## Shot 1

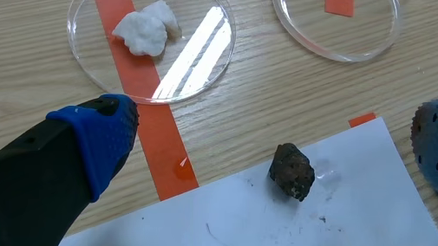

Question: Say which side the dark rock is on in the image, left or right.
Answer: right

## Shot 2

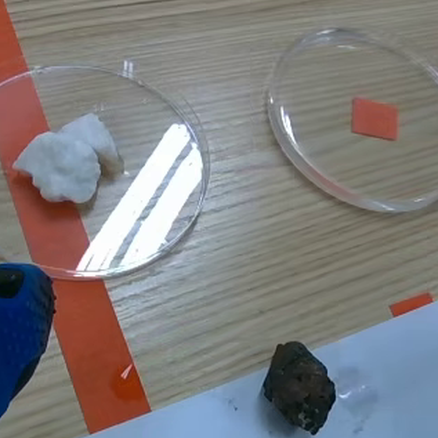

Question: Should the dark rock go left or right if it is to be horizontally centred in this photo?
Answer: left

